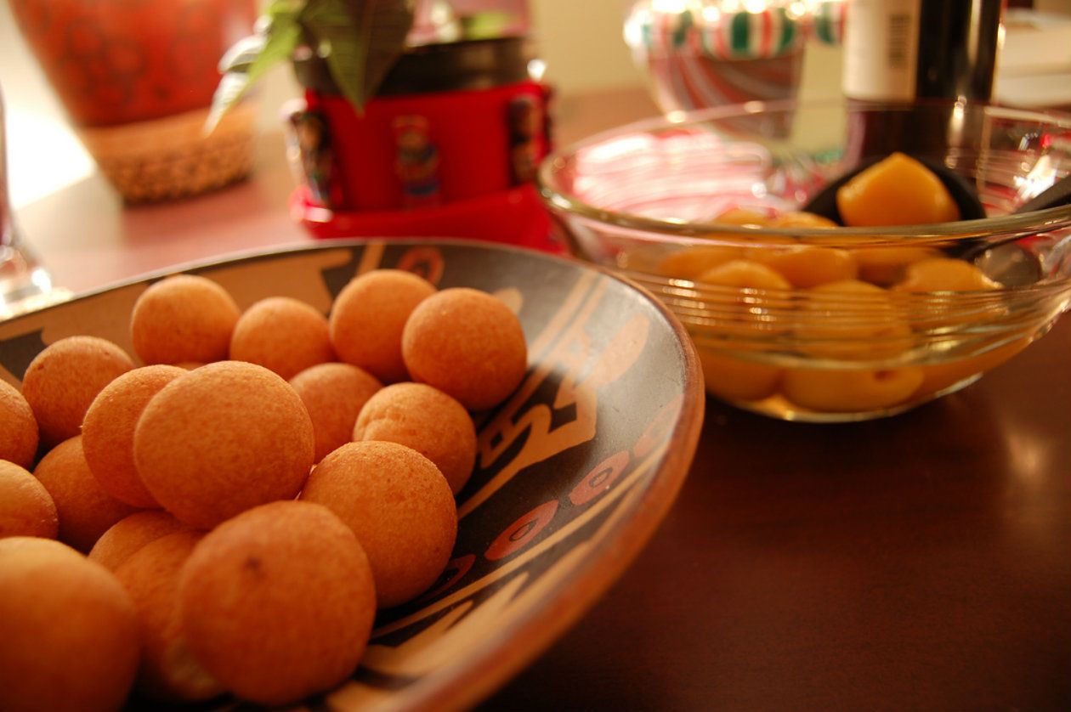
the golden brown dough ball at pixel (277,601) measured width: 1.7 inches
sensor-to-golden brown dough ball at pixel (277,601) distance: 9.5 inches
